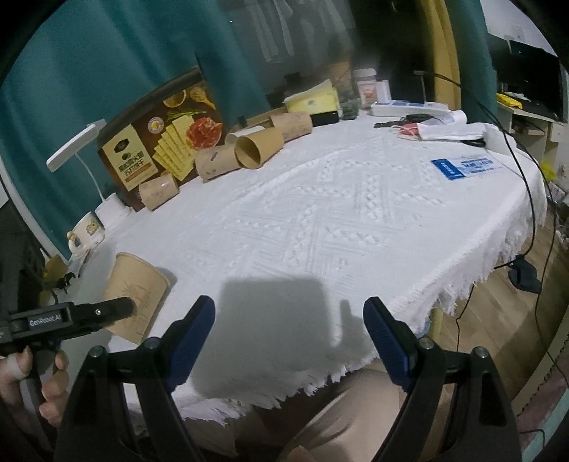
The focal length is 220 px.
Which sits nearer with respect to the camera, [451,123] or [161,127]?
[451,123]

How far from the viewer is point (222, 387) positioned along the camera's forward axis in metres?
0.139

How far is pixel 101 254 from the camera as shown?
1.328ft

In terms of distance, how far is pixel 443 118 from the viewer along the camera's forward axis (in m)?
0.295

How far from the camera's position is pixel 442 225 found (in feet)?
0.578

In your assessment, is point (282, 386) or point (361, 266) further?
point (361, 266)

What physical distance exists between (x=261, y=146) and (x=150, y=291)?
0.303 metres

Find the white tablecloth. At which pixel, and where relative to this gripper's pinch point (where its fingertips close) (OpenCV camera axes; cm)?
(320, 220), offset (3.5, -5.6, 11.0)

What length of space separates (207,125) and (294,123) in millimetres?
207

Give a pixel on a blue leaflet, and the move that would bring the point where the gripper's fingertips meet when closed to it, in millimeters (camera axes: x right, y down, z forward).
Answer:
(462, 167), offset (243, -135, 89)

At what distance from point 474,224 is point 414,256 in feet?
0.278

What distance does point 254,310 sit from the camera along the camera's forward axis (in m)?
0.185

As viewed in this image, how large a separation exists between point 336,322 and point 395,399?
26.4 cm

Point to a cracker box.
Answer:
[160, 142]

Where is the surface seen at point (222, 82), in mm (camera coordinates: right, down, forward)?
(-175, -421, 457)

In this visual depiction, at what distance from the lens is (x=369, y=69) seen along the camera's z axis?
16.57 inches

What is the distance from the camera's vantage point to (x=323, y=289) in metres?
0.179

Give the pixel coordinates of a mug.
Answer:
(87, 231)

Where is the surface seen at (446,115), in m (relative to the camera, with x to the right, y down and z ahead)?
(0.314, -0.243, 0.293)

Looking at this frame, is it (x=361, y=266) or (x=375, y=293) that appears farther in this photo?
(x=361, y=266)

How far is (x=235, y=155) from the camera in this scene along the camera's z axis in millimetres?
407
